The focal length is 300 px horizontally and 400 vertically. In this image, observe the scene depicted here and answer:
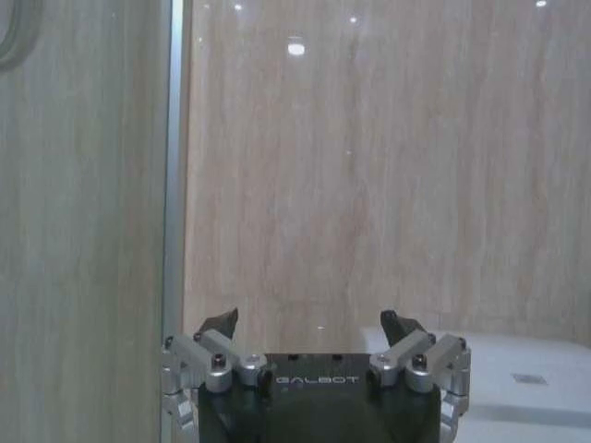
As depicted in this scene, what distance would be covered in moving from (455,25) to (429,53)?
0.072 m

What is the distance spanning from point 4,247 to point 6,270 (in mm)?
37

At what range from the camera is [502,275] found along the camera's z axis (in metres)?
0.657

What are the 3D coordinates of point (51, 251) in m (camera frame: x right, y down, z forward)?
(-0.523, 0.041, 0.627)

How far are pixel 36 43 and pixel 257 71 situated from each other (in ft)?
1.522

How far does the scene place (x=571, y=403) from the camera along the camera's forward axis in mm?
386

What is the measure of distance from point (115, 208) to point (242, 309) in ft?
1.015

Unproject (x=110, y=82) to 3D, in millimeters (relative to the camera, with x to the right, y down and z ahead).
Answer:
(-390, -222, 614)

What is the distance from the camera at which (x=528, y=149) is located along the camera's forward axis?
0.646 metres

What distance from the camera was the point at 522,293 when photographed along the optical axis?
658 mm

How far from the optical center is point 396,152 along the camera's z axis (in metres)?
0.645

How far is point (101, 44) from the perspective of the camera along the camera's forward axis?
0.606 metres

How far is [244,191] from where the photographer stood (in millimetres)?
649

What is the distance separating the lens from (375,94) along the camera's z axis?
0.642 m

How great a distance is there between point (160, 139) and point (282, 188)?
0.263 meters

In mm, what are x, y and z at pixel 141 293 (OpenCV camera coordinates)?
(-323, 103, 612)

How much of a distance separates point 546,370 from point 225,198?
1.964ft

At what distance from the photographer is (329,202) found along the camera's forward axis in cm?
64.9
